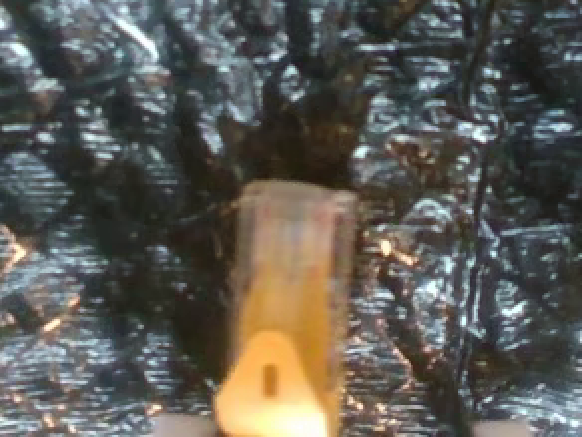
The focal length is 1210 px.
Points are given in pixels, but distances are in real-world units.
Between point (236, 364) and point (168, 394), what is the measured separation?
17mm

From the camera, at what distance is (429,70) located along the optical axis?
4.92 inches

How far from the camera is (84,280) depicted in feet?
0.450

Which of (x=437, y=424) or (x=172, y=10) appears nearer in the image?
(x=172, y=10)

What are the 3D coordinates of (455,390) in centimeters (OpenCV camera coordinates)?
(1.9, 2.0, 14.3)

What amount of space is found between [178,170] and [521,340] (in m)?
0.044

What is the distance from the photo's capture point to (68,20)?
0.123 m

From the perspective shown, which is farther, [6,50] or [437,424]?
[437,424]

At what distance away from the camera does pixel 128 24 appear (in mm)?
123

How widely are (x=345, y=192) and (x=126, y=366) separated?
0.111 feet

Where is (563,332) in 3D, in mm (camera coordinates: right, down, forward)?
(31, 13, 140)

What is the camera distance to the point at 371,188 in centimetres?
13.1

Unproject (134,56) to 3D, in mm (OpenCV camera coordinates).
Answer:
(-16, -17, 125)

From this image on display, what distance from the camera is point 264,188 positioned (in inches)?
5.11

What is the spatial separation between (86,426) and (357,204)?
43 mm

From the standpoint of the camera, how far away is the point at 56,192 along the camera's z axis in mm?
132

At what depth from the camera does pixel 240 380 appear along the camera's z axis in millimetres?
126

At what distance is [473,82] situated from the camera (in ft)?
0.412
